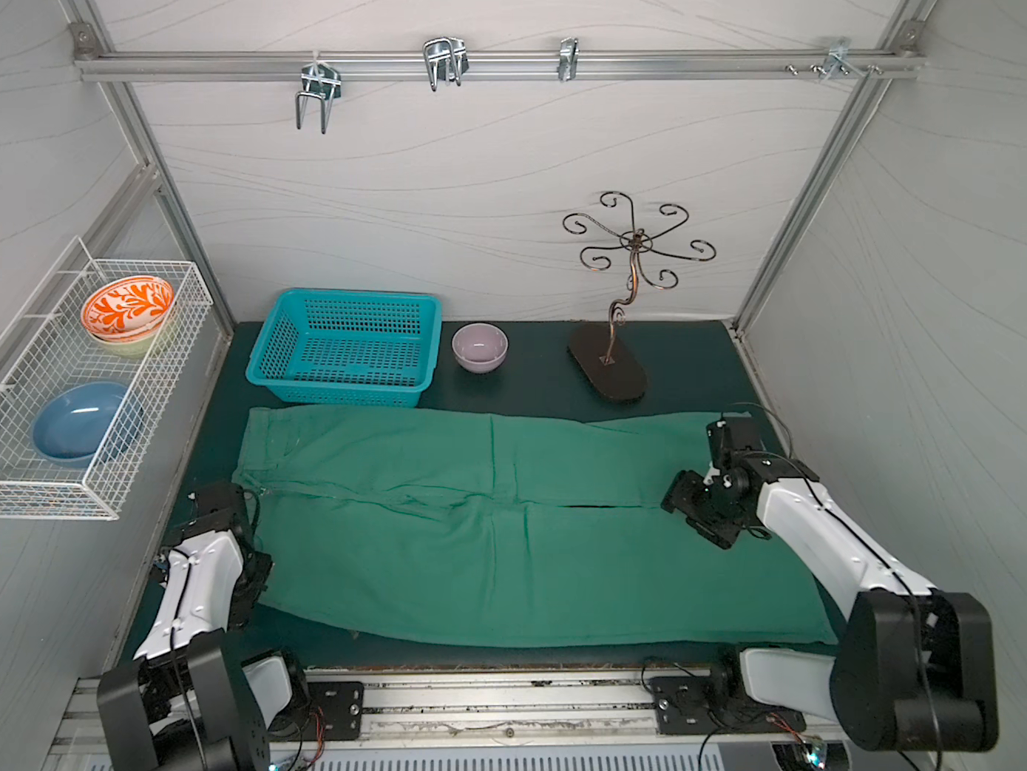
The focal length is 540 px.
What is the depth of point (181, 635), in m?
0.446
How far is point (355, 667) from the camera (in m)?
0.788
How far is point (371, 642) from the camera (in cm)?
82.0
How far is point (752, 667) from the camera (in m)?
0.637
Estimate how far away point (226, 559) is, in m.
0.576
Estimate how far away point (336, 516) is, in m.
0.929
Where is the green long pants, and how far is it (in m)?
(404, 526), 0.917 m
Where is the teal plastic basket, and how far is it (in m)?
(314, 346), 1.191 m
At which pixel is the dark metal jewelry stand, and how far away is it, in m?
(596, 348), 1.152 m
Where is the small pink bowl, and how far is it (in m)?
(475, 346), 1.145 m
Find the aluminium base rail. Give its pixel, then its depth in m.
(381, 712), 0.760 m
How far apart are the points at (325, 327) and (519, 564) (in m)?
0.652
